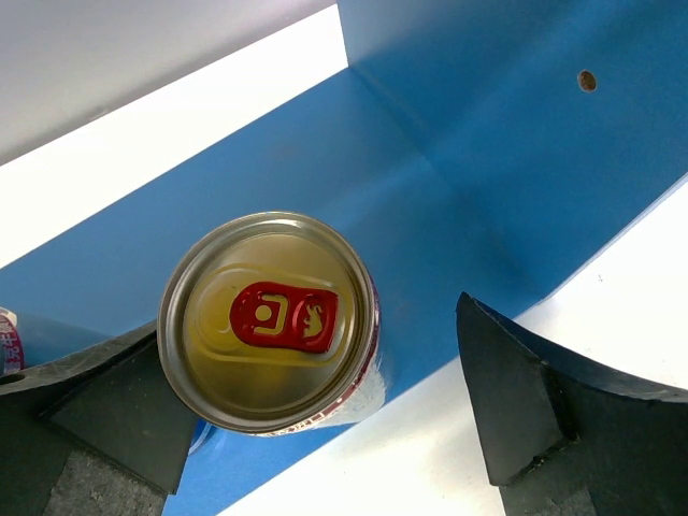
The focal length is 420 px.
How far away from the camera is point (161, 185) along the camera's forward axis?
0.28 m

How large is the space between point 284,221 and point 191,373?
1.59 inches

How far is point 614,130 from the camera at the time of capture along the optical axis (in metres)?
0.12

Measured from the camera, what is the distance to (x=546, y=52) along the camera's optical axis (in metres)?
0.13

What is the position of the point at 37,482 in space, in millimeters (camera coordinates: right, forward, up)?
(-51, 68, -37)

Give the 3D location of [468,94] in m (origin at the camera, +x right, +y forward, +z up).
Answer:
(0.049, 0.179, 0.069)

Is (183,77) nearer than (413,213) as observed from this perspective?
No

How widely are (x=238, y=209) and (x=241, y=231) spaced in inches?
6.80

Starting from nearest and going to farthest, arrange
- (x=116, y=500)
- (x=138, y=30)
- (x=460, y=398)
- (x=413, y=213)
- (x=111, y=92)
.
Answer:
(x=116, y=500), (x=460, y=398), (x=413, y=213), (x=138, y=30), (x=111, y=92)

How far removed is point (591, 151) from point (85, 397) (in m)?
0.15

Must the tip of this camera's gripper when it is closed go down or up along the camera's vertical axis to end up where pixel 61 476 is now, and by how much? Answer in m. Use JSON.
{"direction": "down", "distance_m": 0.019}

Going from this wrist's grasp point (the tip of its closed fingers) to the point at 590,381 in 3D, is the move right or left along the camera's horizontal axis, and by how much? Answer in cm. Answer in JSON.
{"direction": "right", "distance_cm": 4.8}

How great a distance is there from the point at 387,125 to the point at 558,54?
0.16m

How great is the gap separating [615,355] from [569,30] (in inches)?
6.72

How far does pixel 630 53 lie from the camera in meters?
0.10

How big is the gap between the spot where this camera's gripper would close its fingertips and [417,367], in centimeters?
8.9

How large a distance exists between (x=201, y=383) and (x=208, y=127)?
249 millimetres

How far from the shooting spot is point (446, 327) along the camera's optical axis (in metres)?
0.22

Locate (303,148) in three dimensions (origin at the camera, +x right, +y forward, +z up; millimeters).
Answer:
(-33, 279, 71)

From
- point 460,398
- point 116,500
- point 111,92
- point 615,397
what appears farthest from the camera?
point 111,92

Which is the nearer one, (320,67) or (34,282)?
(34,282)

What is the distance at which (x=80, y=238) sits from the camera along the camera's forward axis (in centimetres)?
27.7

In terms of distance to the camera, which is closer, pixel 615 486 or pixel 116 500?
pixel 615 486

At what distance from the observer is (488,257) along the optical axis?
235mm

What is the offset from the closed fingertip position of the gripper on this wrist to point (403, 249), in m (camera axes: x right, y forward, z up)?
(0.034, 0.093, 0.022)

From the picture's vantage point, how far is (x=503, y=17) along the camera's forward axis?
0.14 meters

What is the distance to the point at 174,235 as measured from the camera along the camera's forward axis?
0.27 metres
